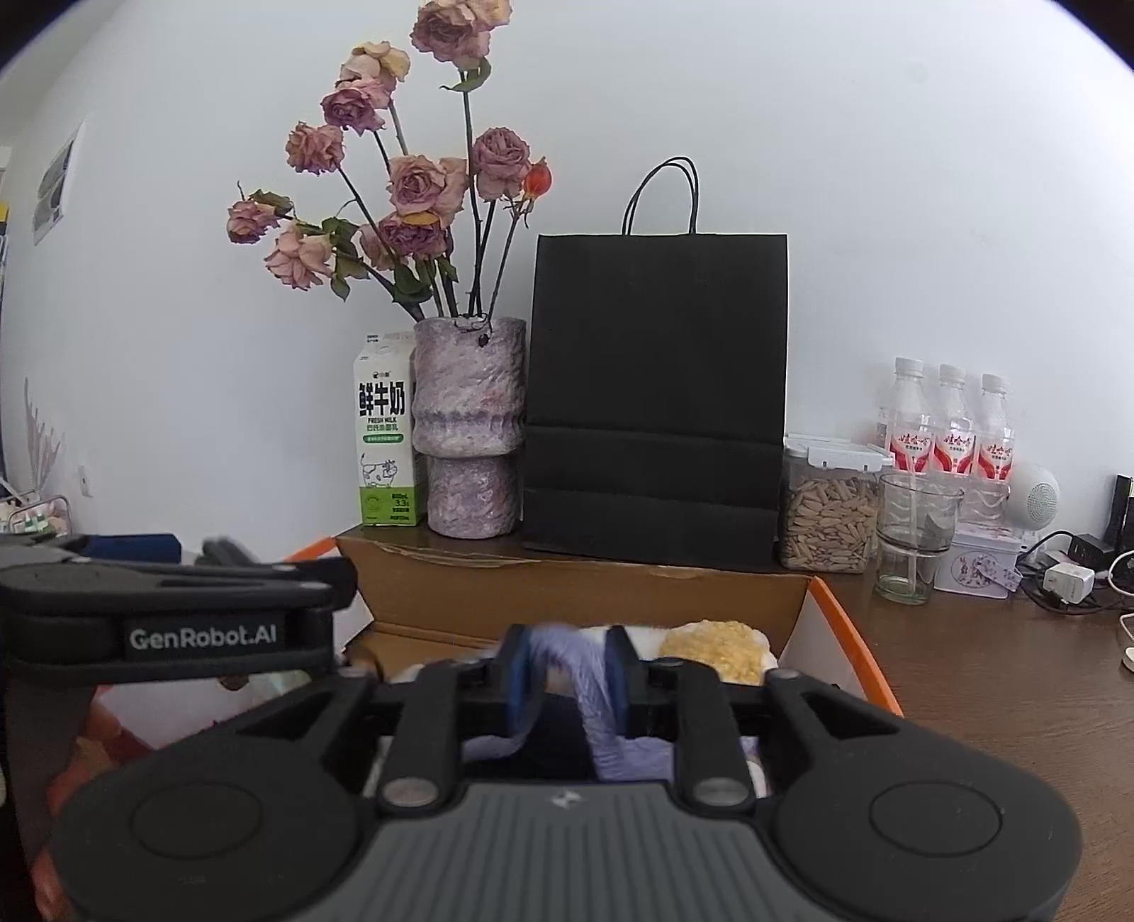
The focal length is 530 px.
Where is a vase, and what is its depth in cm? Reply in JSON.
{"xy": [470, 389], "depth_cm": 52.4}
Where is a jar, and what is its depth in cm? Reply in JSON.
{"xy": [828, 507], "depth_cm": 47.0}
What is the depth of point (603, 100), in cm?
50.2
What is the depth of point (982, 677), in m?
0.283
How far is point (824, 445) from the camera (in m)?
0.478
